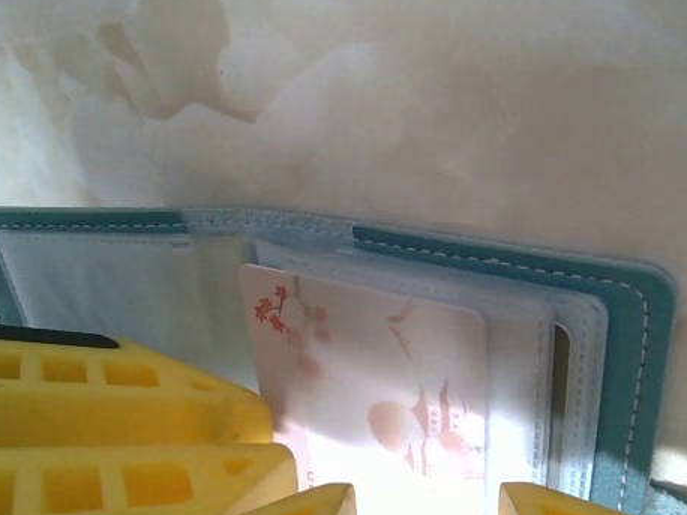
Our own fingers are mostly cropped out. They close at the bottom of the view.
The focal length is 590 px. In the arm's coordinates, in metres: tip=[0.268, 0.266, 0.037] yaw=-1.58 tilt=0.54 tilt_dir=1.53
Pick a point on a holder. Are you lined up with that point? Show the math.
Holder: at (638, 341)
Spot straight below the gripper: (484, 438)
Error right in the picture ≈ 0.023 m
Error up in the picture ≈ 0.024 m
Picture right, in the arm's axes = (cos(yaw), sin(yaw)) = (cos(-1.58), sin(-1.58)) = (-0.009, -1.000)
Picture up, in the arm's axes = (-sin(yaw), cos(yaw)) = (1.000, -0.009)
Move = error right · picture right + error up · picture up = 0.023 · (-0.009, -1.000) + 0.024 · (1.000, -0.009) = (0.024, -0.023) m
Goal = tip + move = (0.268, 0.266) + (0.024, -0.023) = (0.292, 0.243) m
Distance to move = √(0.024² + (-0.023)²) = 0.033 m
Lined up (within 0.02 m)? 0.033 ≥ 0.02, so no
